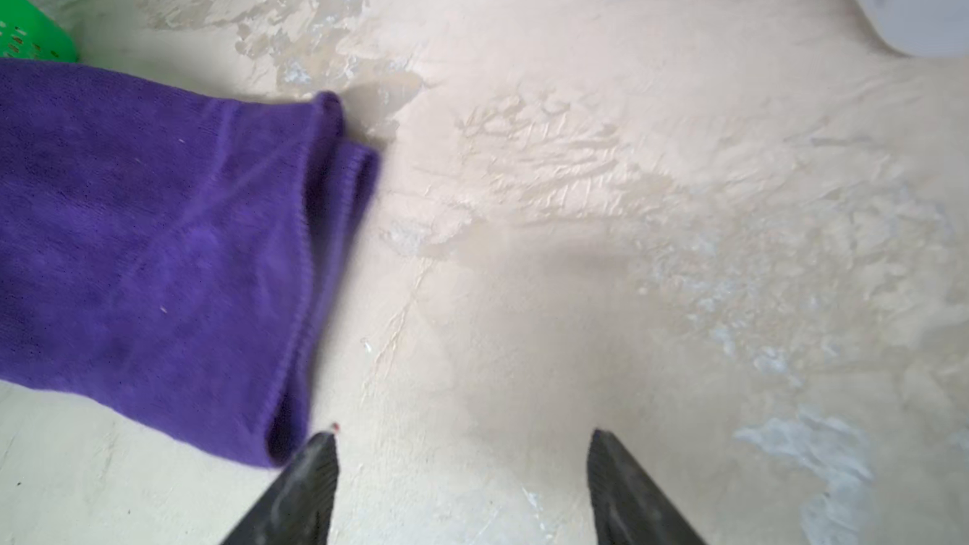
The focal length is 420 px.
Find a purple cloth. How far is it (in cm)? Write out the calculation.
Position in the image: (117, 225)
Edges: (94, 399), (130, 76)
Size in the image = √((130 − 94)² + (399 − 76)²) = 325 px
Real size ≈ 17.3 cm
Distance = focal length × real size ÷ size in the image = 420 × 17.3 ÷ 325 = 22.4 cm
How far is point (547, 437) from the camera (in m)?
0.15
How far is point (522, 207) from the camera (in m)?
0.18
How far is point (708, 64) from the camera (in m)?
0.17
